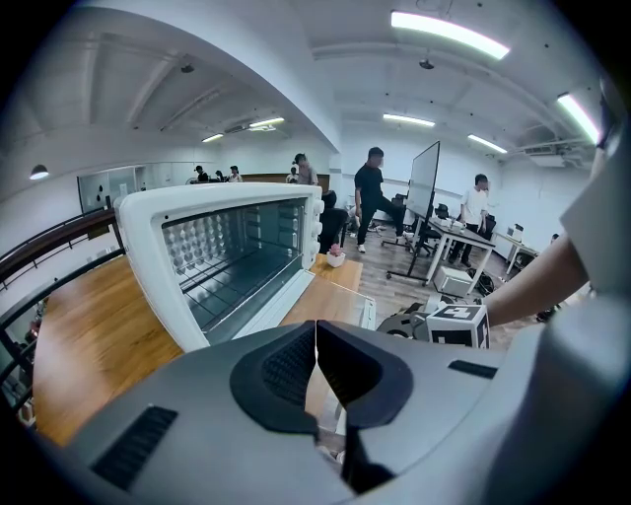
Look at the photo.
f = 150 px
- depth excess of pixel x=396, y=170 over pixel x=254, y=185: 11.2 ft.
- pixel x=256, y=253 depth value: 1.6 ft.
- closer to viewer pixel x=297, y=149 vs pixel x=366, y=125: Pixel x=366, y=125.
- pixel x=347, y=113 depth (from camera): 10.4 ft.
